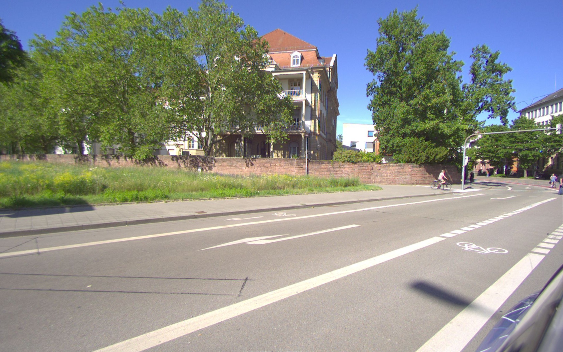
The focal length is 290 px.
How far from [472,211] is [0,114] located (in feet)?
169

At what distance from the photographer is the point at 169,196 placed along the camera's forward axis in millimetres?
11967

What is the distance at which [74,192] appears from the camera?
36.2 ft

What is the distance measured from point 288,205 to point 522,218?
322 inches

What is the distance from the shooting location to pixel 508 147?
2971 inches

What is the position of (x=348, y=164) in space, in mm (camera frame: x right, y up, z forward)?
(7301, 842, 30027)

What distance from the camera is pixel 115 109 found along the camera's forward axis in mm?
36563

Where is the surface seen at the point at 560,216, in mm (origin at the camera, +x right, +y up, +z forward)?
(10242, -1542, 10528)

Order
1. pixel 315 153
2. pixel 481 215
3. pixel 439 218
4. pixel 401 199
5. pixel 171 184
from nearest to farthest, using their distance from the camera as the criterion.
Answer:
1. pixel 439 218
2. pixel 481 215
3. pixel 171 184
4. pixel 401 199
5. pixel 315 153

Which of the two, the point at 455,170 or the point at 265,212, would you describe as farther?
the point at 455,170

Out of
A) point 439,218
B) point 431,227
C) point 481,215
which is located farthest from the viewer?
point 481,215

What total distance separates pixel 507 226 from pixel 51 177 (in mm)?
16451

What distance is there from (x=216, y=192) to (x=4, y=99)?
4129 centimetres

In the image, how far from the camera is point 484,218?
977cm

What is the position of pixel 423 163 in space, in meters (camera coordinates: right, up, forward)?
(16.26, 0.96, 32.38)

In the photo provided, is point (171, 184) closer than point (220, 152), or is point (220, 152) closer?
point (171, 184)

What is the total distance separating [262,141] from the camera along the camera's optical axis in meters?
47.5

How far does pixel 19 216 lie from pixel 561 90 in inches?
4225

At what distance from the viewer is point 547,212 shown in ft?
38.9

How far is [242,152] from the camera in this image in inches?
1656

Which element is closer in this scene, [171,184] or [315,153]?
[171,184]

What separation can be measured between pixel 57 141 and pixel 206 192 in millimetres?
55295

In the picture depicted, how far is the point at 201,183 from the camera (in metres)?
14.8
